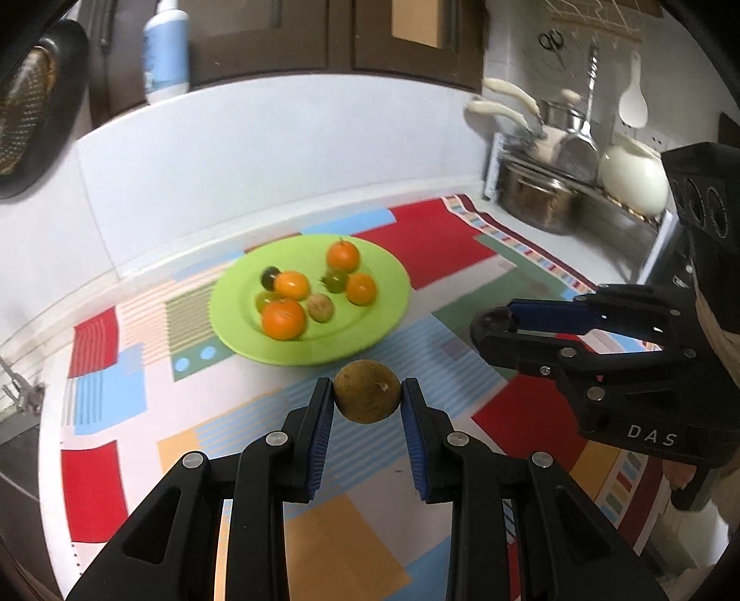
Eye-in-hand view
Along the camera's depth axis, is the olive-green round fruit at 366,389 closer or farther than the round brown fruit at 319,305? Closer.
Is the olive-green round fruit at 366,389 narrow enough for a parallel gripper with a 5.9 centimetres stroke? Yes.
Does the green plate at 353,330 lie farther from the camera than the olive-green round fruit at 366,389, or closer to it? Farther.
